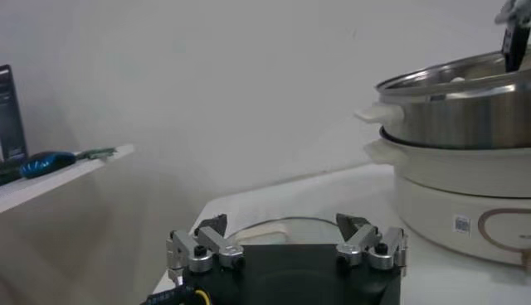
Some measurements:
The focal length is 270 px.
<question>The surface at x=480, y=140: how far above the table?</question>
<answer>16.0 centimetres</answer>
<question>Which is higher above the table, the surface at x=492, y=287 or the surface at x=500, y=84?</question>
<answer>the surface at x=500, y=84</answer>
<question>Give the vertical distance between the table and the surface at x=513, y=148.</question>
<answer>15.1 centimetres</answer>
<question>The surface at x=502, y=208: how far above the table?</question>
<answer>8.3 centimetres</answer>
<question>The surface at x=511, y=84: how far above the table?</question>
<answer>21.2 centimetres</answer>
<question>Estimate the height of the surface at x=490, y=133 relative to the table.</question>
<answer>16.6 centimetres</answer>
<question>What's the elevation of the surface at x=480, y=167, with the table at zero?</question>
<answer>13.0 centimetres</answer>
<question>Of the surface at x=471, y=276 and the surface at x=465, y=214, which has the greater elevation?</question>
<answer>the surface at x=465, y=214</answer>
